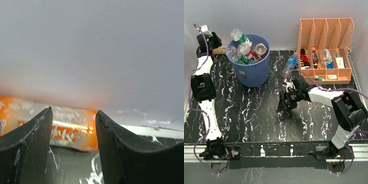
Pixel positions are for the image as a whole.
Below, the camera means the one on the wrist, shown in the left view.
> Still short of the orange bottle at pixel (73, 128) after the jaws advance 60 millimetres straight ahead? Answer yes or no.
No
